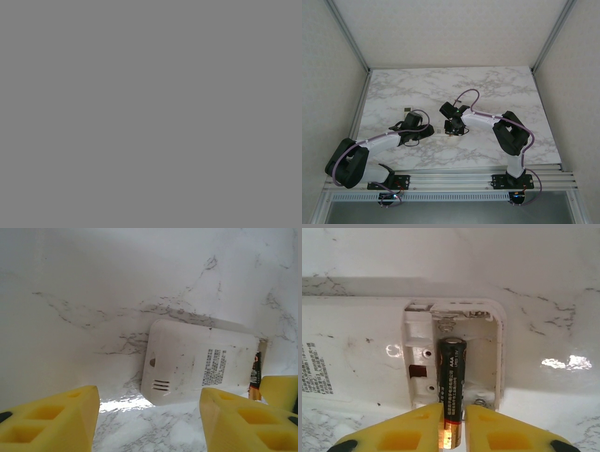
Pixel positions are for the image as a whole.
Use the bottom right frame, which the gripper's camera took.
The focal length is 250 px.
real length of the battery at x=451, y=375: 4.6 cm.
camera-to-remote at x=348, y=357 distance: 9.6 cm.
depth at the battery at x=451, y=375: 9.2 cm.
